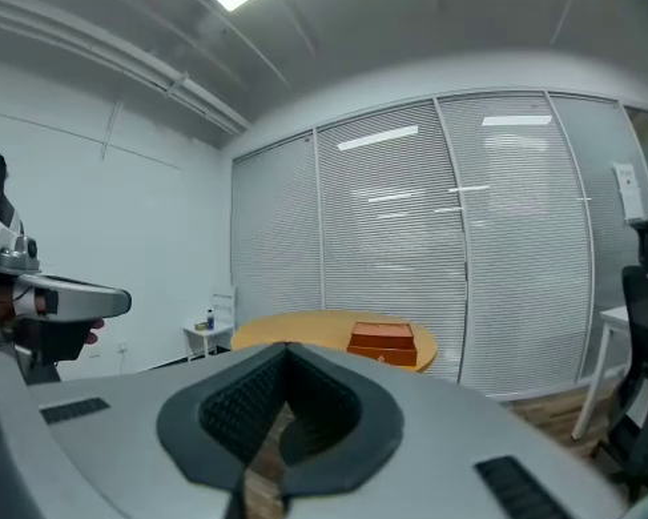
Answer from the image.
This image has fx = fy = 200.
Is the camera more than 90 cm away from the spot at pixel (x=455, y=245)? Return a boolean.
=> true
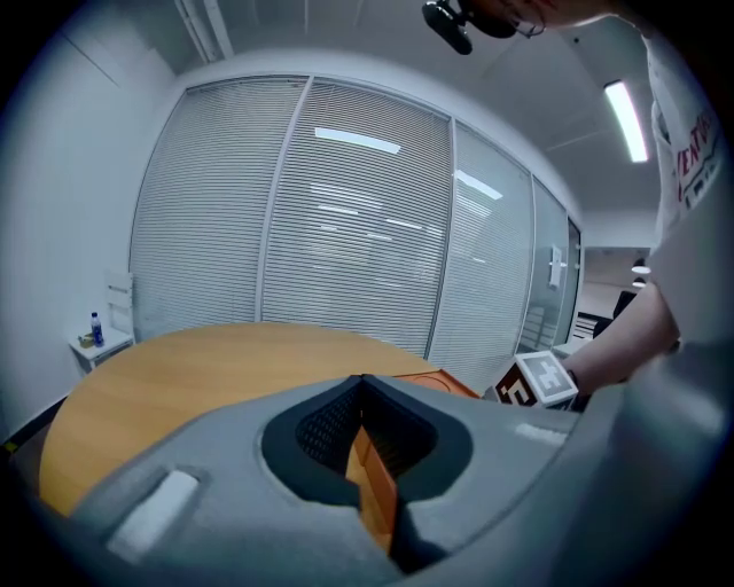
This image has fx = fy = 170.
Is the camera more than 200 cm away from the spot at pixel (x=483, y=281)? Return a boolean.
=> false
